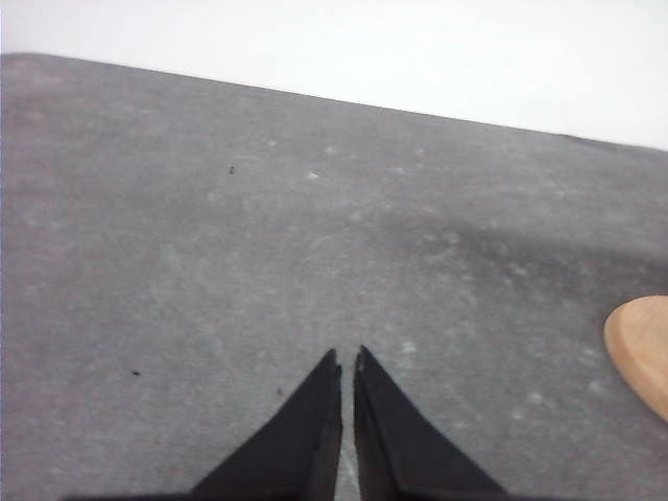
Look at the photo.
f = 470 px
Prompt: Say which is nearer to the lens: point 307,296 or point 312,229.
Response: point 307,296

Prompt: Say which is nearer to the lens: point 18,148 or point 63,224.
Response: point 63,224

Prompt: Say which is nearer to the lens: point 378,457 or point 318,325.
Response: point 378,457

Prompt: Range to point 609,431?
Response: 26.4cm

